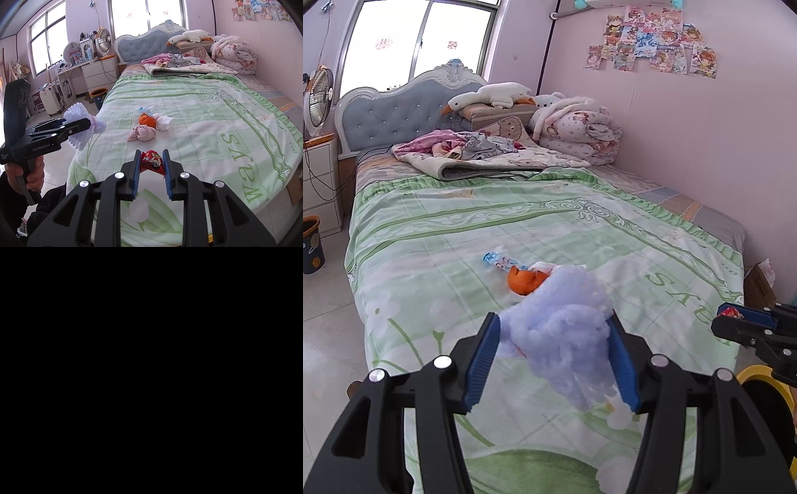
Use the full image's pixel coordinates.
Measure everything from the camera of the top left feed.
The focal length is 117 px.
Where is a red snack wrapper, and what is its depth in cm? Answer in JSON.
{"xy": [151, 161], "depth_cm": 11.1}
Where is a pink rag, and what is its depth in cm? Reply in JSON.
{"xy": [143, 133], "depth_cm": 29.3}
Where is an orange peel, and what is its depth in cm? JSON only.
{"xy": [146, 120], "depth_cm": 33.9}
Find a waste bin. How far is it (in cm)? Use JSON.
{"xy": [98, 97], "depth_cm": 149.6}
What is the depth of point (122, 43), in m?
1.651
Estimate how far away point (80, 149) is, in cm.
15.9
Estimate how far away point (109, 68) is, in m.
1.653
